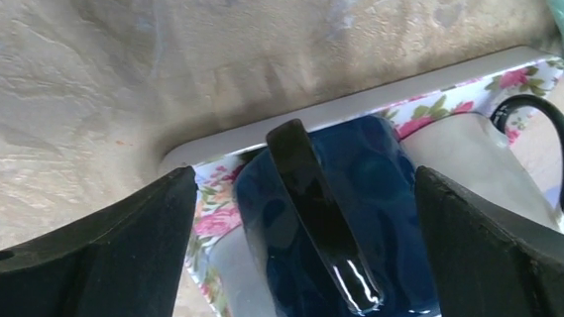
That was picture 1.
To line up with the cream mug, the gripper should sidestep right.
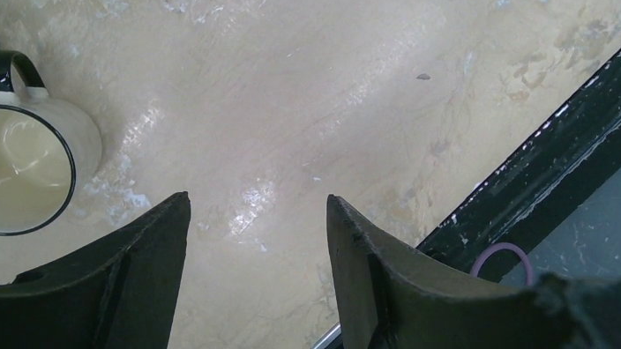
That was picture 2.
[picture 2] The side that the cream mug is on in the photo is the left.
